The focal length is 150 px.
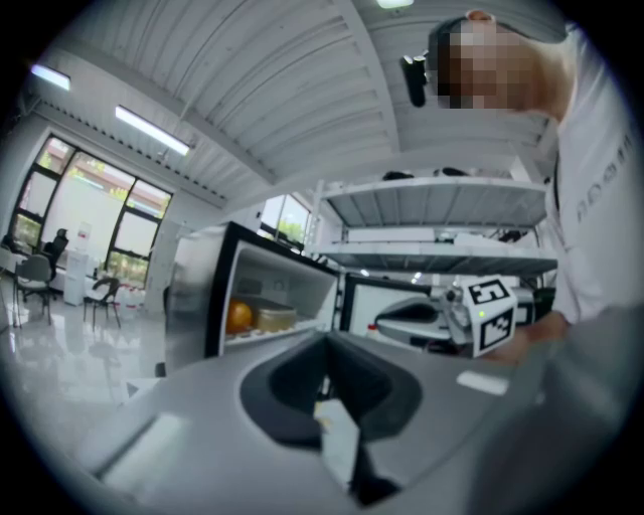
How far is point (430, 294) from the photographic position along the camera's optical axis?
0.566 meters

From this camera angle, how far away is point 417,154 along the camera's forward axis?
4.383 ft

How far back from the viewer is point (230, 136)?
1569 mm

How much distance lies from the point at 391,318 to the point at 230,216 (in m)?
4.366

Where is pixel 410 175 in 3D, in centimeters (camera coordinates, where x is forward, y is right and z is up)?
(109.3, 74.0, 69.5)

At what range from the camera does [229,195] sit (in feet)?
10.413

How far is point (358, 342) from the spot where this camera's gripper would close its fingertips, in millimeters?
26

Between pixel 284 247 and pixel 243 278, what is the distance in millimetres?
231

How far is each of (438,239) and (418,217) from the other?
624.1 cm

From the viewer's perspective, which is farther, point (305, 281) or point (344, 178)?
point (344, 178)

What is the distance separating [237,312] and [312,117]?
1.977 m

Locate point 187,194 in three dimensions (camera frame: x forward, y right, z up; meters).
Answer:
(2.610, -3.042, 1.417)

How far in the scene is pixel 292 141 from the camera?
1680 millimetres

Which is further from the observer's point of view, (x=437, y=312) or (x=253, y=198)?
(x=253, y=198)

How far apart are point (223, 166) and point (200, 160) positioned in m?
0.471

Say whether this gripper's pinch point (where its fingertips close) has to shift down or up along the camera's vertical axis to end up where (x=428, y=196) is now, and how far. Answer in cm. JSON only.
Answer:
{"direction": "up", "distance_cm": 46.4}

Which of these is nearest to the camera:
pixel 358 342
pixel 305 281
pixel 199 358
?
pixel 358 342

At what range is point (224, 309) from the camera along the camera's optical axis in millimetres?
186

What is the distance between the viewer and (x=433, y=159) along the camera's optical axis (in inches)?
50.37

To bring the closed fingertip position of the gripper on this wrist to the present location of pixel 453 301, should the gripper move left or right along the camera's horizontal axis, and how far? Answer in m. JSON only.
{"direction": "right", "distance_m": 0.181}

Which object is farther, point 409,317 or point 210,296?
point 409,317

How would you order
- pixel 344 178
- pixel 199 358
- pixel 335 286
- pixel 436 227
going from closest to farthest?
pixel 199 358 → pixel 335 286 → pixel 436 227 → pixel 344 178

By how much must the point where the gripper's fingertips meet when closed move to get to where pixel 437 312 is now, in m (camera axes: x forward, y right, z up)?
(0.075, 0.160, -0.028)

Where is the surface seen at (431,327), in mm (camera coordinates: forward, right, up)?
(163, 142, -92)

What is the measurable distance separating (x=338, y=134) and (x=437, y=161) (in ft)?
3.830

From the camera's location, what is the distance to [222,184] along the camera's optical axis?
274.8 centimetres

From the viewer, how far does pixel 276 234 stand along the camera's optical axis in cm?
490.4
